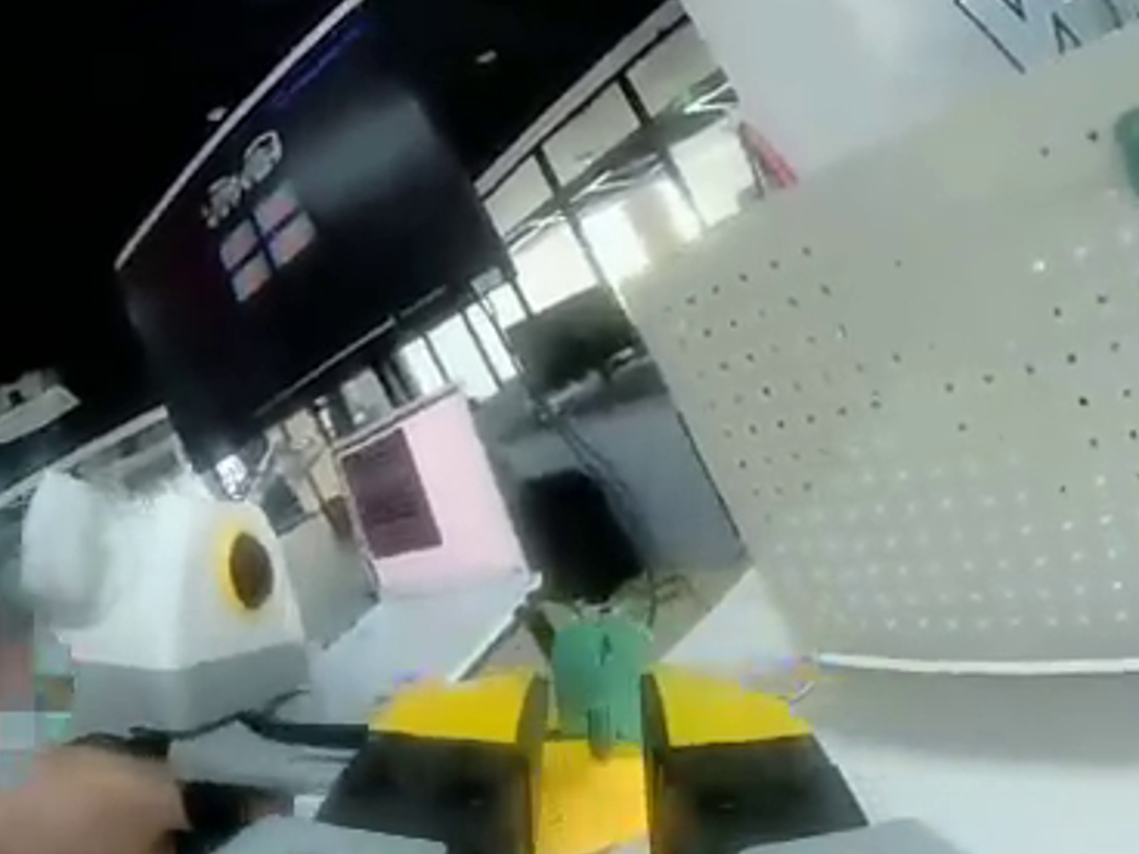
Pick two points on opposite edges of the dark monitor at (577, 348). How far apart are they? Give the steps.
Actual size ~ 38.0 cm
Edge pixels: (556, 304), (590, 373)
Size in the image = sqrt((590 - 556)**2 + (373 - 304)**2) = 77 px
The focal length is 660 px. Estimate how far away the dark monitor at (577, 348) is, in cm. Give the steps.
Depth = focal length * actual size / size in the image = 660 * 38.0 / 77 = 325.7 cm
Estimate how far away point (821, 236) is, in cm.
35.5
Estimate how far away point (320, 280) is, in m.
0.653
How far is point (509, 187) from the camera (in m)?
5.319
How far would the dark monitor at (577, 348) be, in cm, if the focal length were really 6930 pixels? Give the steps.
Depth = focal length * actual size / size in the image = 6930 * 38.0 / 77 = 3420.0 cm
